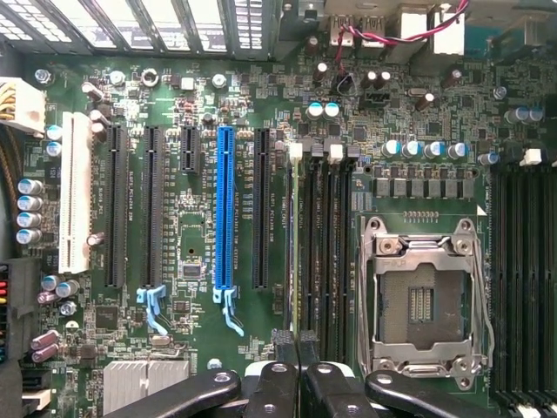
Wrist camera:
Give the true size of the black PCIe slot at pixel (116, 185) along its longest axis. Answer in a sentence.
It's about 89 mm long.
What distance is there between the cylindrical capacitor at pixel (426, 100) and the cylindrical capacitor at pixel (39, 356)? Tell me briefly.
About 257 mm.
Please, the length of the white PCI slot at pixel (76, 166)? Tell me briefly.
Roughly 86 mm.
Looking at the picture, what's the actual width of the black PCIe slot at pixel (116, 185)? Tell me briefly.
Close to 12 mm.
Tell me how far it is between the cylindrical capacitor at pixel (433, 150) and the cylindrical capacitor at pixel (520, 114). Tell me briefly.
Approximately 60 mm.
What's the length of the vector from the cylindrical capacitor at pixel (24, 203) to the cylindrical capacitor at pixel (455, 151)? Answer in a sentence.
That's roughly 247 mm.
